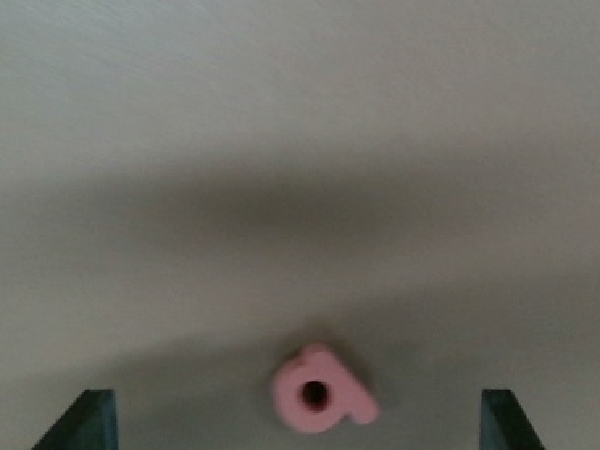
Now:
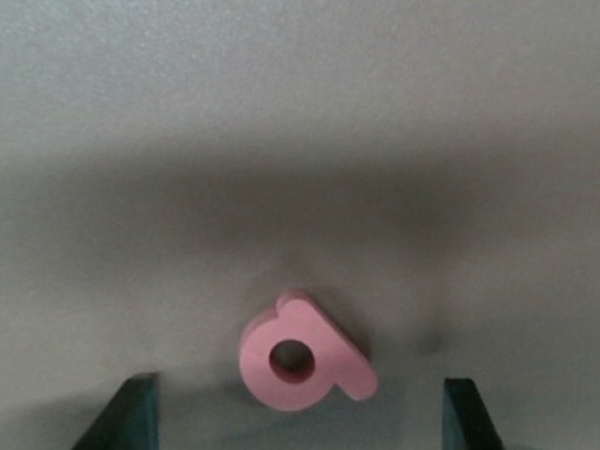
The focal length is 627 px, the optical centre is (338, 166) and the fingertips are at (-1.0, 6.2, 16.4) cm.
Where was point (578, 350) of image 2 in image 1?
[527, 382]
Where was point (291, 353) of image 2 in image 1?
[313, 389]
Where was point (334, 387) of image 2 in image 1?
[345, 415]
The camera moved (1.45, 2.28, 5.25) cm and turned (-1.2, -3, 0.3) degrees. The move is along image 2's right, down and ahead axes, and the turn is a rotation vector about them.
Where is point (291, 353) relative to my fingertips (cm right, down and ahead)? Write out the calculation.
Match in image 1: (313, 389)
Lens distortion: small
With the camera's turn undone = (313, 389) rotated by (1.2, 3, -0.3) degrees = (347, 374)
Parallax in x = 347 − 291 = 56 px
Pixels from centre = 347 − 338 = 9 px
Depth = (focal length × move right − pixels from centre × move ahead) / parallax = (627 × 1.45 − 9 × 5.25) / 56 = (909.15 − 47.25) / 56 = 861.9 / 56 = 15.4 cm
Right of the camera = (x − centre x) × depth / focal length = (291 − 338) × 15.4 / 627 = -1.2 cm
Down from the camera = (y − centre y) × depth / focal length = (353 − 166) × 15.4 / 627 = 4.6 cm
From the fingertips = (right, down, depth) − fingertips = (-1.2, 4.6, 15.4) − (-1.0, 6.2, 16.4) = (-0.2, -1.6, -1.0) cm
Between the fingers? maybe
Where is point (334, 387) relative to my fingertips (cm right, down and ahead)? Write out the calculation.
Match in image 1: (345, 415)
Lens distortion: small
With the camera's turn undone = (345, 415) rotated by (1.2, 3, -0.3) degrees = (379, 400)
Parallax in x = 379 − 334 = 45 px
Pixels from centre = 379 − 338 = 41 px
Depth = (focal length × move right − pixels from centre × move ahead) / parallax = (627 × 1.45 − 41 × 5.25) / 45 = (909.15 − 215.25) / 45 = 693.9 / 45 = 15.4 cm
Right of the camera = (x − centre x) × depth / focal length = (334 − 338) × 15.4 / 627 = -0.1 cm
Down from the camera = (y − centre y) × depth / focal length = (387 − 166) × 15.4 / 627 = 5.4 cm
From the fingertips = (right, down, depth) − fingertips = (-0.1, 5.4, 15.4) − (-1.0, 6.2, 16.4) = (0.9, -0.8, -1.0) cm
Between the fingers? yes
